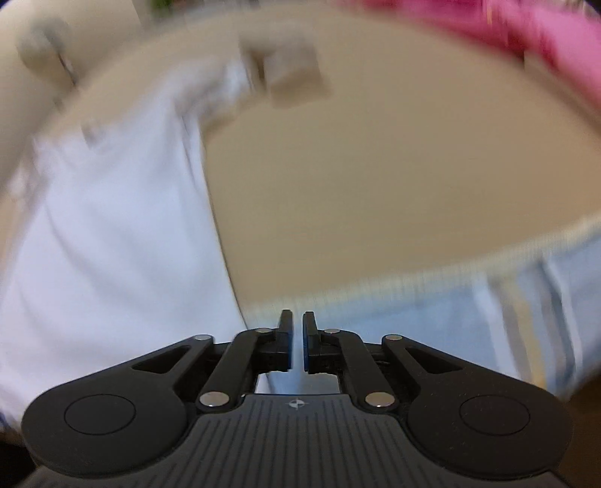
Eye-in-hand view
Let me know the depth of the point at (422,461).
1.4 inches
What is the depth value of the white shirt at (113,244)?
11.4 inches
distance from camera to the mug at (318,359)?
not found
